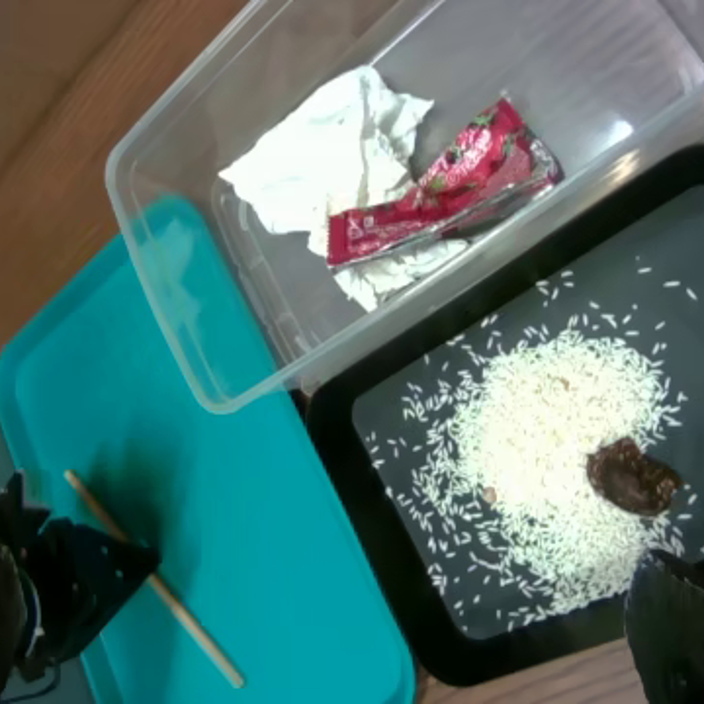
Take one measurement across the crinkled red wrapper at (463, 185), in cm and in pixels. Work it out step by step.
Actual size ≈ 12.3 cm
Edge pixels: (349, 265), (535, 136)
Size in pixels = √((535 − 349)² + (265 − 136)²) = 226 px
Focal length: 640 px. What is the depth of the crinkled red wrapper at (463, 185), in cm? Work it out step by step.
Depth = focal length × actual size ÷ size in pixels = 640 × 12.3 ÷ 226 = 34.8 cm
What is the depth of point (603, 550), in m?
0.34
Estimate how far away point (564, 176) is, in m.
0.35
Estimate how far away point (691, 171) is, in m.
0.31
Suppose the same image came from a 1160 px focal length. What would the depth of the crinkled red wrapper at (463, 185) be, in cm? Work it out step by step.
Depth = focal length × actual size ÷ size in pixels = 1160 × 12.3 ÷ 226 = 63.1 cm
